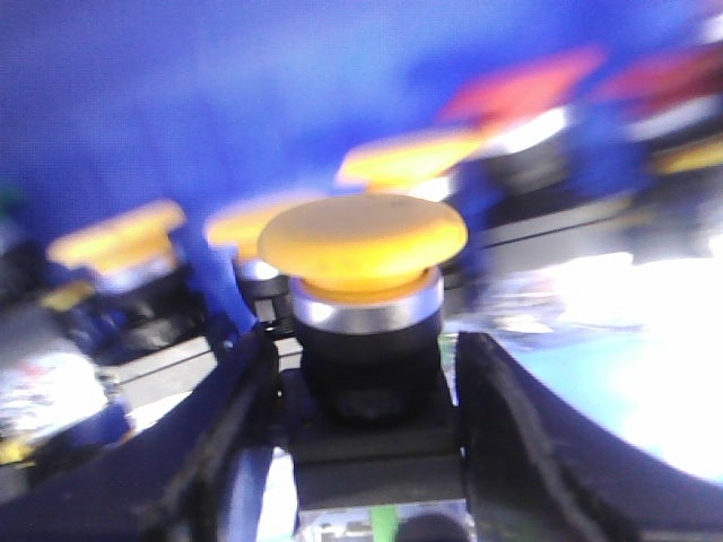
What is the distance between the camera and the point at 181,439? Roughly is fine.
approximately 7 centimeters
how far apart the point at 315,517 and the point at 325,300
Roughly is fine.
approximately 4 centimeters
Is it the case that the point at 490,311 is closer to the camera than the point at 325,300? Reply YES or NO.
NO
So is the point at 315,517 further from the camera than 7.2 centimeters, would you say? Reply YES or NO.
YES
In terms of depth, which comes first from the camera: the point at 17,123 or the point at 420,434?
the point at 420,434
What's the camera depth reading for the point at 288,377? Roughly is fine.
approximately 11 centimeters
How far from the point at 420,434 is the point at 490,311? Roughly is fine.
approximately 9 centimeters
